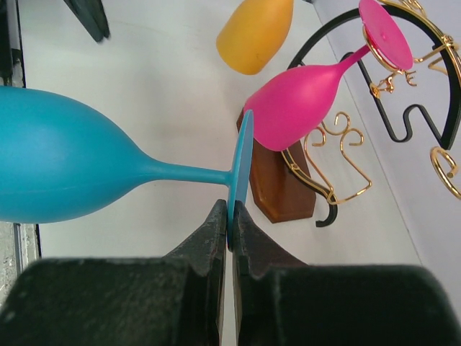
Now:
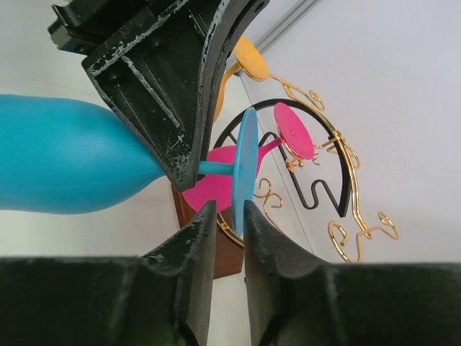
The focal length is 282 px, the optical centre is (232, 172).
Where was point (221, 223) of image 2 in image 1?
[291, 164]
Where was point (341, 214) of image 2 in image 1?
[444, 145]
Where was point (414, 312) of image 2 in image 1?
on the gripper
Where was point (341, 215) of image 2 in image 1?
[444, 147]
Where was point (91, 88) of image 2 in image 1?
[151, 24]
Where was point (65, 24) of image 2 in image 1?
out of view
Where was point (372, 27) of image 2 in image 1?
out of view
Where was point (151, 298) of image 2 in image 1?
on the gripper
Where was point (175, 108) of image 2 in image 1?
out of view
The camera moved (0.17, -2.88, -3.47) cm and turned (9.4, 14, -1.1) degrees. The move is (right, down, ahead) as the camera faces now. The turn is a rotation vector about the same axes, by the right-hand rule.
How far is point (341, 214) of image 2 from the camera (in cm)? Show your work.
In image 1: (444, 145)
Lens distortion: small
With the camera's turn undone = (444, 145) rotated by (-9.4, -14, 1.1) degrees = (351, 195)
Disparity in y = 195 − 214 = -19 px
Pixels from centre = 195 − 172 = 23 px
Depth = (focal length × move down − pixels from centre × move ahead) ÷ disparity = (282 × (-2.88) − 23 × (-3.47)) ÷ (-19) = (-812.16 − (-79.81)) ÷ (-19) = -732.35 ÷ (-19) = 38.5 cm
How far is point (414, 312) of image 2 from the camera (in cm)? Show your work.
In image 1: it moves with the camera, so can't triangulate
Estimated depth ≈ 3.1 cm
